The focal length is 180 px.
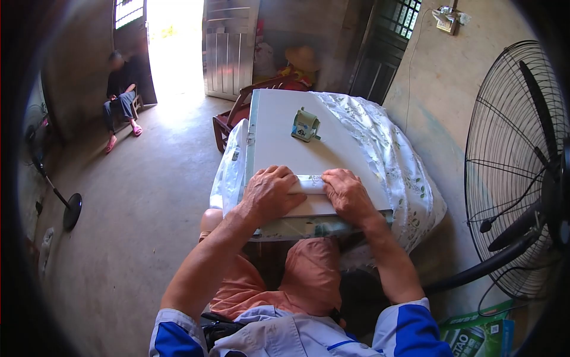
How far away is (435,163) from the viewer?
594mm

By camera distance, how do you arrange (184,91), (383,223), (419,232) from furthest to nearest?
(184,91)
(419,232)
(383,223)

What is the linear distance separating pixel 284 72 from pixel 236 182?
60.89 inches

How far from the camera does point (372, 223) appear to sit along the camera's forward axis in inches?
12.94

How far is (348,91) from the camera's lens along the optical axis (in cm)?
166.0

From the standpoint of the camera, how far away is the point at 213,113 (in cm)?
156.0

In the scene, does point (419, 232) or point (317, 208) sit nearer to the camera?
point (317, 208)

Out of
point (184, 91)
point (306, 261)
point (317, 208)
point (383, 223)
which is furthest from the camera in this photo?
point (184, 91)

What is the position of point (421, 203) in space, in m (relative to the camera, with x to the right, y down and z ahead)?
(0.346, 0.063, 0.423)

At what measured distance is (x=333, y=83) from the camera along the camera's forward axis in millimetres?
1648

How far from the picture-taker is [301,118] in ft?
1.579

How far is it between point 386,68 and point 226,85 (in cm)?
162.3

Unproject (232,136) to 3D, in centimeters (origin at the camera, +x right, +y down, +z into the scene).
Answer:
(-23.9, -16.5, 62.8)

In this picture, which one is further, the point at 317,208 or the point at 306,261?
the point at 306,261

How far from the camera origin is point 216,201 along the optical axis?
629 mm

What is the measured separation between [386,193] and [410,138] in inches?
18.56

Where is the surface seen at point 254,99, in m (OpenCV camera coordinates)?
(-0.171, -0.322, 0.661)

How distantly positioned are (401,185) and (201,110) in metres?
1.823

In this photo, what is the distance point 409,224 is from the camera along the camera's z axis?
0.416m

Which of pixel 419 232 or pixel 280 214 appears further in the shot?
pixel 419 232

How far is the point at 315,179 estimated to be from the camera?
422 millimetres

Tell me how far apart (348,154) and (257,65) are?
135.3 centimetres

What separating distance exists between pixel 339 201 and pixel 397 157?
0.278 meters
